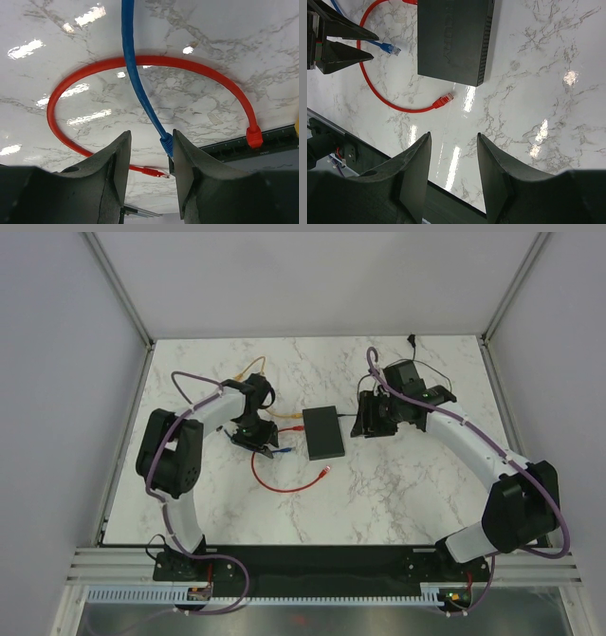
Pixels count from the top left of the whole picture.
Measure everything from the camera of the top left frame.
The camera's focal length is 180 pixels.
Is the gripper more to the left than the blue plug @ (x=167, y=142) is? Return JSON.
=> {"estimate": true}
